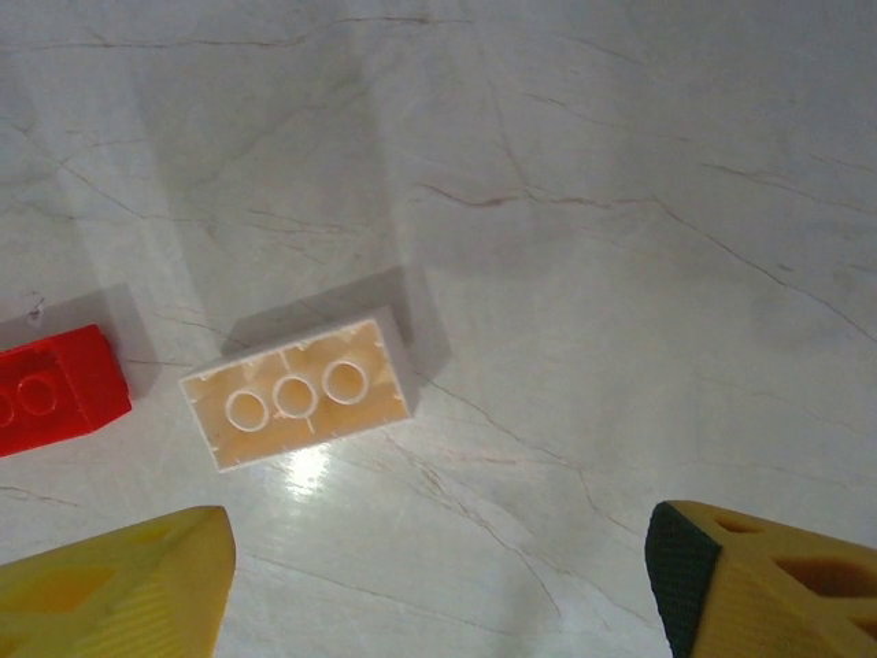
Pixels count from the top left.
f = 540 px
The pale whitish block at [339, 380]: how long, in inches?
My estimate is 2.6 in.
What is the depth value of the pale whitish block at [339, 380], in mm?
Maybe 156 mm.
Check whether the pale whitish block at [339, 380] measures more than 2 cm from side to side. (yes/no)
Yes
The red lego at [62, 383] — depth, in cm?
Its depth is about 16.6 cm.
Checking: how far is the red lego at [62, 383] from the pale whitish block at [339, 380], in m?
0.089 m or so.
